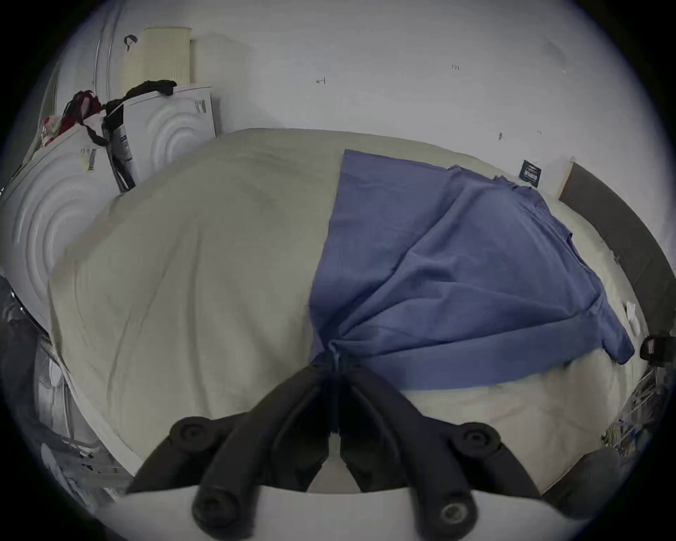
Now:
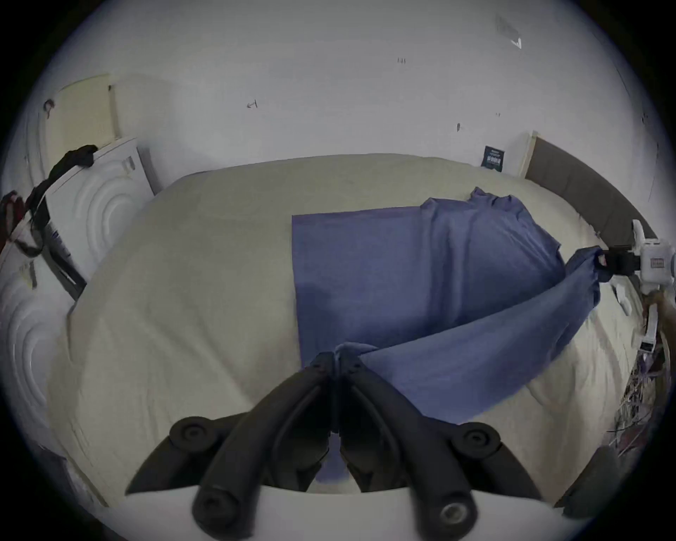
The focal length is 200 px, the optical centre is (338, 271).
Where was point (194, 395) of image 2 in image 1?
[233, 213]
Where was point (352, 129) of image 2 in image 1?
[403, 118]
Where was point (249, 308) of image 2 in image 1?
[300, 178]
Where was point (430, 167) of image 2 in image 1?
[466, 159]
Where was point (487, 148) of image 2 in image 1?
[525, 162]
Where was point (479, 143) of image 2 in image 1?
[517, 155]
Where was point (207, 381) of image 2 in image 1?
[249, 206]
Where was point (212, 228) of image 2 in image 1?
[275, 149]
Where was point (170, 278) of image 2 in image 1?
[234, 166]
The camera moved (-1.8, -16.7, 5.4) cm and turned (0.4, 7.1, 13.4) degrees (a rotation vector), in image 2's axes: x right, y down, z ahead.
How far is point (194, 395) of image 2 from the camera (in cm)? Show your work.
Match in image 1: (233, 213)
Lens distortion: too large to triangulate
Estimated depth ≈ 14.8 cm
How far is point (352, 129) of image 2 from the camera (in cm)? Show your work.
Match in image 1: (403, 118)
Lens distortion: too large to triangulate
Estimated depth ≈ 72.8 cm
